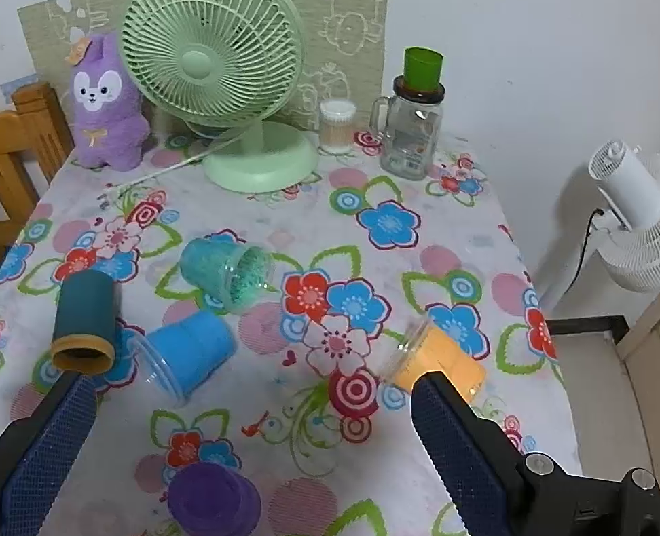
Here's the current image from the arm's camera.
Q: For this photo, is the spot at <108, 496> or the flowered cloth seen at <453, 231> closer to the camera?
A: the spot at <108, 496>
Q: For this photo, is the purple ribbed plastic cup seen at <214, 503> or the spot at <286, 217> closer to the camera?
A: the purple ribbed plastic cup seen at <214, 503>
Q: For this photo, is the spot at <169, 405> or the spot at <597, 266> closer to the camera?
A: the spot at <169, 405>
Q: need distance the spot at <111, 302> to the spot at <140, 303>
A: ~4.5 cm
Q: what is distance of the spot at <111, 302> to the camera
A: ~40.1 cm
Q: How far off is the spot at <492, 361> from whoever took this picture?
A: ~42.3 cm
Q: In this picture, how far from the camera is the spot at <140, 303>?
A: ~44.3 cm
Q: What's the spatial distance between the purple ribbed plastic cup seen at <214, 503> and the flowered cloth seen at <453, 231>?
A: ~44.1 cm
